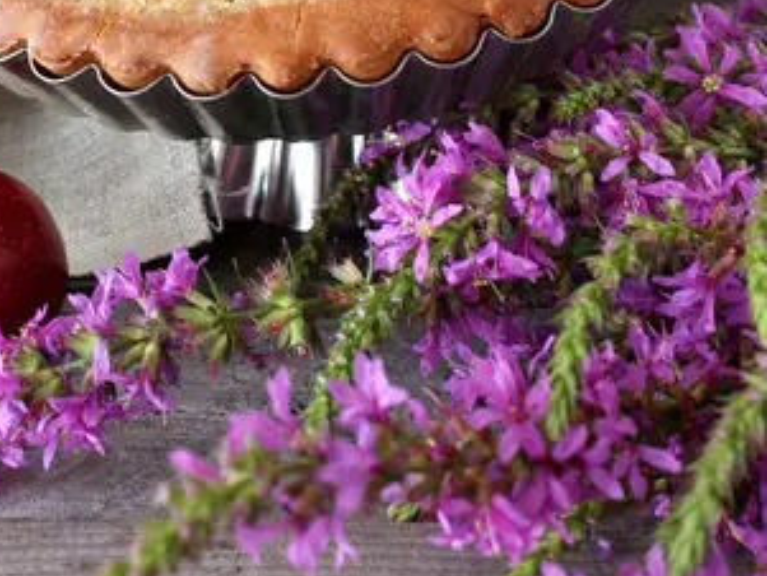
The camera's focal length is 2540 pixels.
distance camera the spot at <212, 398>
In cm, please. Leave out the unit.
55.5

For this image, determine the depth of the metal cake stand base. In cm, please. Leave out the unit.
60.0

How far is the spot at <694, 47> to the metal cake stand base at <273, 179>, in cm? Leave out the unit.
10.8

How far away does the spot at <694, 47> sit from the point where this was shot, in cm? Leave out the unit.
55.1

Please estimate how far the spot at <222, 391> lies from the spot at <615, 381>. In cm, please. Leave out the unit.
9.9

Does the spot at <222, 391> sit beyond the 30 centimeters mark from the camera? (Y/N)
Y

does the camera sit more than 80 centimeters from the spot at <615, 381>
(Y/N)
N

